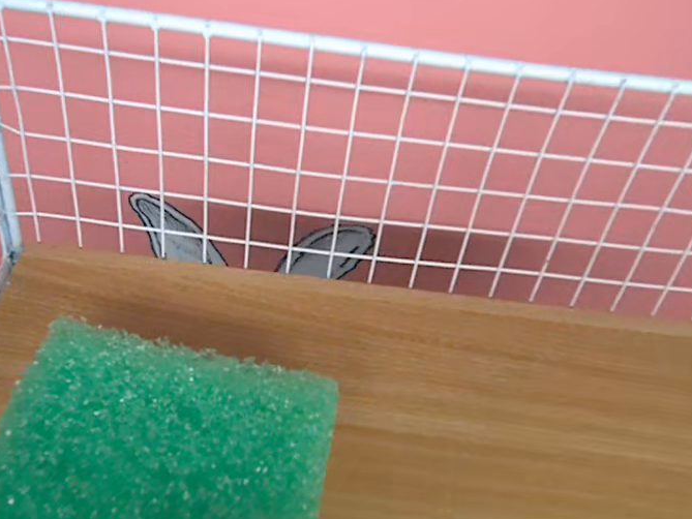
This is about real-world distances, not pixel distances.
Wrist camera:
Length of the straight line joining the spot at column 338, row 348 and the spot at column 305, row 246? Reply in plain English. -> A string stretched from the spot at column 338, row 348 to the spot at column 305, row 246 would measure 29.5 centimeters.
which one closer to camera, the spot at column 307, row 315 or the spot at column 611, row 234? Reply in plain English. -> In the comparison between the spot at column 307, row 315 and the spot at column 611, row 234, the closer to the camera is the spot at column 307, row 315.
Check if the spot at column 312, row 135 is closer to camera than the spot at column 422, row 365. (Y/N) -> N
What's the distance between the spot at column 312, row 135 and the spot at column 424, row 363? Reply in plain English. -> Measured point to point, the spot at column 312, row 135 and the spot at column 424, row 363 are 27.2 centimeters apart.
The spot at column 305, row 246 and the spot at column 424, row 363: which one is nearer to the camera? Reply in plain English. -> Between the spot at column 424, row 363 and the spot at column 305, row 246, the nearer to the camera turns out to be the spot at column 424, row 363.
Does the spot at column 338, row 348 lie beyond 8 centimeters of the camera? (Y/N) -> Y
